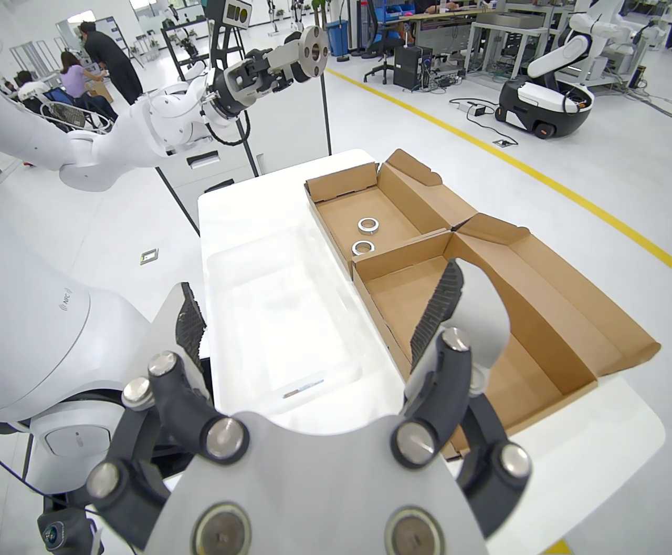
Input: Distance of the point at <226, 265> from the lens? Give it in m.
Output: 0.59 m.
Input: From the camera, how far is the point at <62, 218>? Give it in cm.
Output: 225 cm or so.
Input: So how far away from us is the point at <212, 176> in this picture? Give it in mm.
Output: I'd say 1087 mm.
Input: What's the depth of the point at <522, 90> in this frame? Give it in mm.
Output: I'd say 2048 mm.
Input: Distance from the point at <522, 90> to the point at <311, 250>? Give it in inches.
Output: They're about 108 in apart.
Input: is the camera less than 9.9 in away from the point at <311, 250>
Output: no
